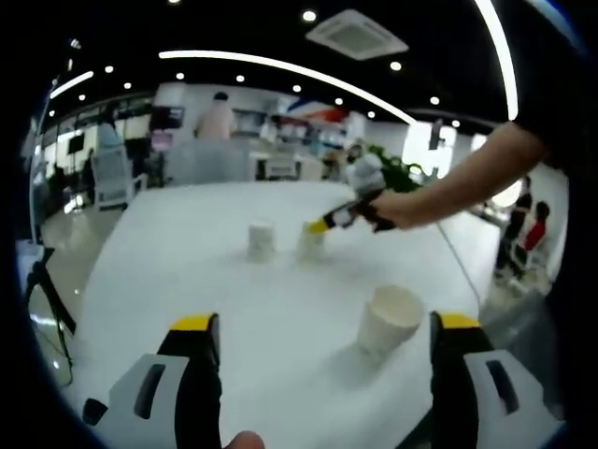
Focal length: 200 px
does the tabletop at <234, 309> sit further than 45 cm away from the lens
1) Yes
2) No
2

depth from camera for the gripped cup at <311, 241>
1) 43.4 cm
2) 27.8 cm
1

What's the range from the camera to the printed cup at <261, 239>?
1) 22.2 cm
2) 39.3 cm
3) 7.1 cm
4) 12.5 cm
2

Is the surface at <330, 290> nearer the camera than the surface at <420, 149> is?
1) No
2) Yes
2

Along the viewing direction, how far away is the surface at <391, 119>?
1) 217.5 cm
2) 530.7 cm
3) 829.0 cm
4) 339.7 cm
2

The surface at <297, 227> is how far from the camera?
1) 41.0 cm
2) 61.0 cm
2

